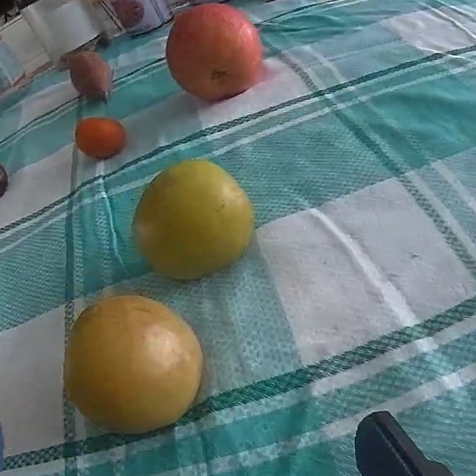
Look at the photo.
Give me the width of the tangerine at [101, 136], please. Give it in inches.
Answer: 1.4 in or so.
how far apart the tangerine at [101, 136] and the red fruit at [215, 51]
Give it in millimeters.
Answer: That's roughly 95 mm.
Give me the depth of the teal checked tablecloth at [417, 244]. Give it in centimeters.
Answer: 15.9 cm or so.
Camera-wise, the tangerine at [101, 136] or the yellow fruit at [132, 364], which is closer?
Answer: The yellow fruit is the nearer one.
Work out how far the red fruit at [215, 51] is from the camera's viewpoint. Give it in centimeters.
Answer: It's 24.3 cm away.
